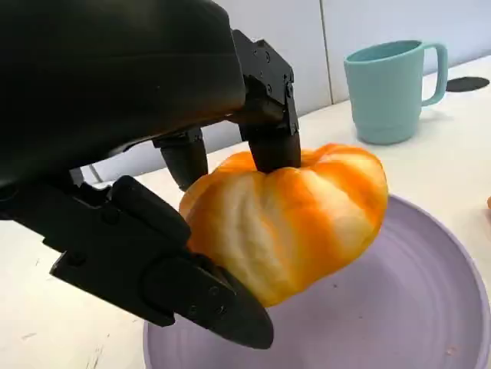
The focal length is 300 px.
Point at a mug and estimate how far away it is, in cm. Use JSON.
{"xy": [384, 73], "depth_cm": 30.8}
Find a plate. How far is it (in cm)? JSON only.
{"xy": [408, 307], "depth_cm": 17.8}
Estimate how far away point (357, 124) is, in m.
0.371
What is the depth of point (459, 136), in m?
0.332
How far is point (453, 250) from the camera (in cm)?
18.3
